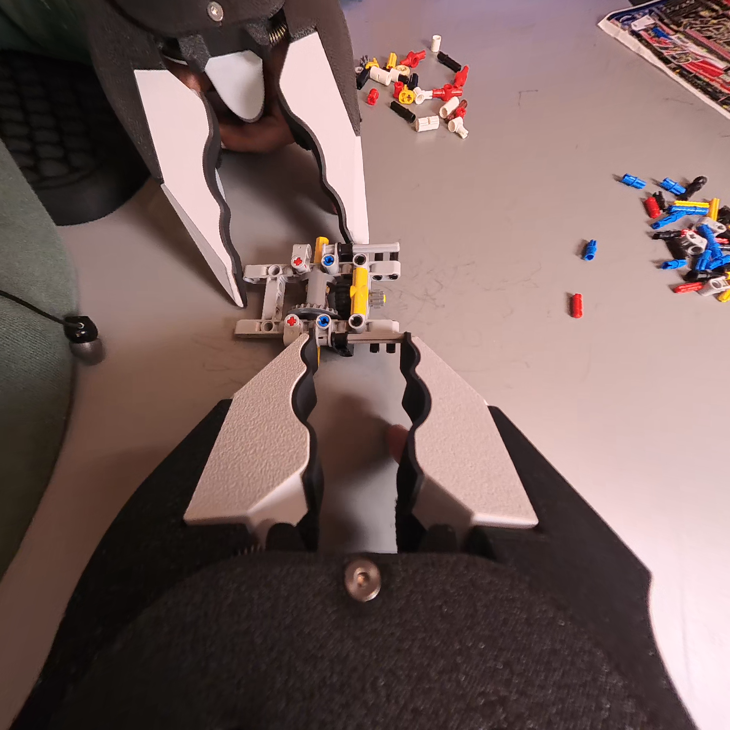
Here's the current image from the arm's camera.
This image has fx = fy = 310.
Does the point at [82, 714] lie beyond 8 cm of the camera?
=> Nope
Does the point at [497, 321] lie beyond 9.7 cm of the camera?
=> Yep
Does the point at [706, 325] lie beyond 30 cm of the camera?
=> Nope
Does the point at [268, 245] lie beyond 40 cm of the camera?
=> Nope
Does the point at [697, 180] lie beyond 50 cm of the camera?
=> Nope
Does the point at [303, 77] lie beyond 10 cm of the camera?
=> Yep
